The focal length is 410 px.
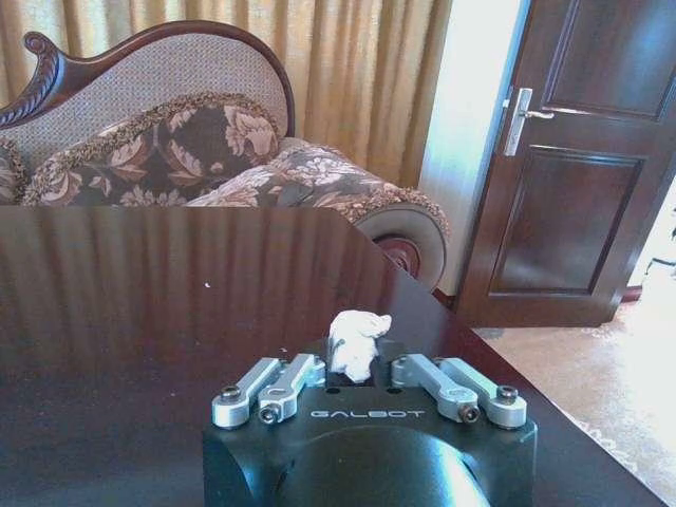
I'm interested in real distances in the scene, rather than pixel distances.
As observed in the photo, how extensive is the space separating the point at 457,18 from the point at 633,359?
1652mm

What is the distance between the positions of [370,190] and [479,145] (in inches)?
37.22

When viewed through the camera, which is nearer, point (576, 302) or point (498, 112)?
point (498, 112)

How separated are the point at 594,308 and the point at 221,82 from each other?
1.904 meters

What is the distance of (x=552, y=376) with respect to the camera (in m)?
1.596

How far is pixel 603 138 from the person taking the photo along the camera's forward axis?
1.593 meters

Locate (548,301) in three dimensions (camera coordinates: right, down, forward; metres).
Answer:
(0.978, 0.205, 1.872)

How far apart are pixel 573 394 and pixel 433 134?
4.088 ft

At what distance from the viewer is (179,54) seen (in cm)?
135.2

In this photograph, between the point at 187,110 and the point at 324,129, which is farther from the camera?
the point at 324,129

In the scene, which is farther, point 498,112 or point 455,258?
point 455,258

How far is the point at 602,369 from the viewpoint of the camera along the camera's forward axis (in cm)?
167.3

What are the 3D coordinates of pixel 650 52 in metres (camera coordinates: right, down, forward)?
(1.147, -0.742, 1.490)

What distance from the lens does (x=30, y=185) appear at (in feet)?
3.732

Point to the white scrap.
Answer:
(355, 340)

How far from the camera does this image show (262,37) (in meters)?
1.944

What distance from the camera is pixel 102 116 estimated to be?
130.5cm

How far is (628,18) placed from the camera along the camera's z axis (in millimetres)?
1428
